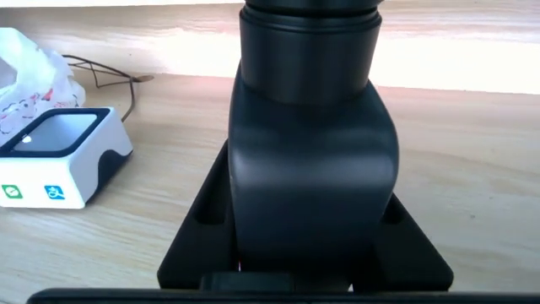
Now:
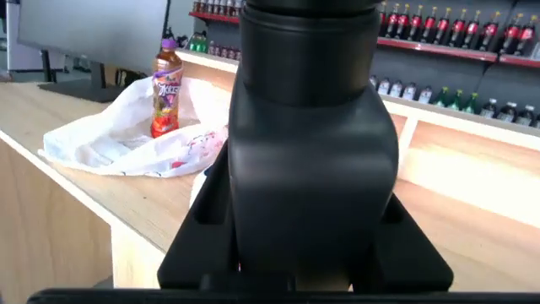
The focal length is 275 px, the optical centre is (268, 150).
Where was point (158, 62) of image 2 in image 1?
out of view
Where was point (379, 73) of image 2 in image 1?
out of view
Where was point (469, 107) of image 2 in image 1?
out of view
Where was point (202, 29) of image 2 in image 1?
out of view
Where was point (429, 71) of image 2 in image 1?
out of view
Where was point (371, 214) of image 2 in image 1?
on the gripper
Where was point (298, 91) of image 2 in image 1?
on the gripper
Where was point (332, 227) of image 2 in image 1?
on the gripper
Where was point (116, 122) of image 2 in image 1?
out of view
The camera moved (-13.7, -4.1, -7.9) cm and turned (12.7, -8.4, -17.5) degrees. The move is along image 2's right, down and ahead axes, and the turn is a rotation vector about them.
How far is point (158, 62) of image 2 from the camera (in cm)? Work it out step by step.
Same point in image 1: out of view, so can't triangulate
Estimated depth ≈ 54.6 cm
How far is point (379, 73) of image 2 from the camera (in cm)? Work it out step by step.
Same point in image 1: out of view, so can't triangulate
Estimated depth ≈ 175.1 cm
